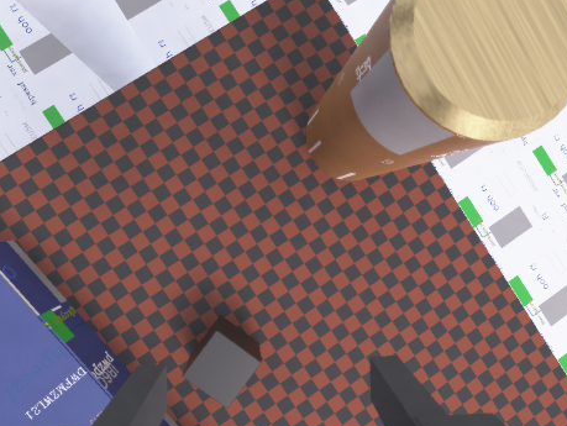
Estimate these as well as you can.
Taking depth into account, what's the distance between the point at column 54, row 415 and the can @ column 452, row 69 in cm? Digits only.
22.1
Which is closer to where the photo was taken from, the can @ column 452, row 69 or the block @ column 222, row 362?
can
What depth does the camera see the point at column 563, row 125 at in cm? Digits only.
106.9
Order the point at column 159, row 290 and the point at column 551, row 341 by distance to the camera: which is closest?
point at column 159, row 290
From this vantage point, how far off is the point at column 387, row 271 in cm? Digits only.
22.7
For the point at column 558, row 350 and the point at column 54, row 415, whose distance to the camera is larger?
point at column 558, row 350
